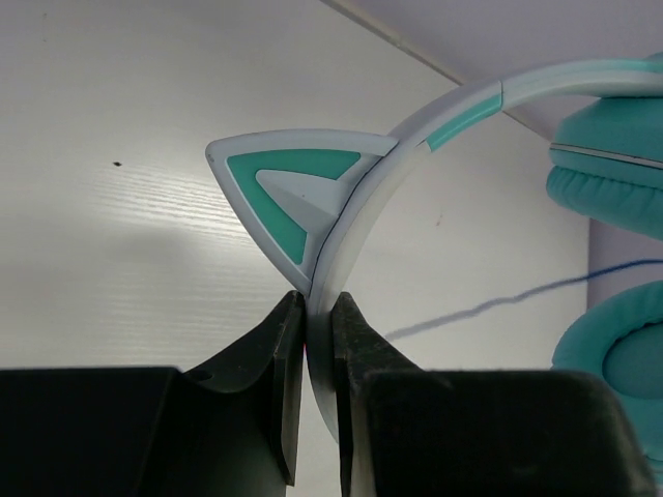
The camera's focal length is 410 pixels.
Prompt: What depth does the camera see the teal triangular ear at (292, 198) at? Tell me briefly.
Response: Estimated at 11.3 cm.

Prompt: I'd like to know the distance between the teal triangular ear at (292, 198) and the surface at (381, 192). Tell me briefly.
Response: Close to 2.5 cm.

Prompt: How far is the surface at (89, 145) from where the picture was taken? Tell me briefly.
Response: The depth is 27.9 cm.

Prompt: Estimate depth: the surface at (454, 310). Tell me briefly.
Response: 51.8 cm or so.

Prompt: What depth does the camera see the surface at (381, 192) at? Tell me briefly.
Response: 11.2 cm.

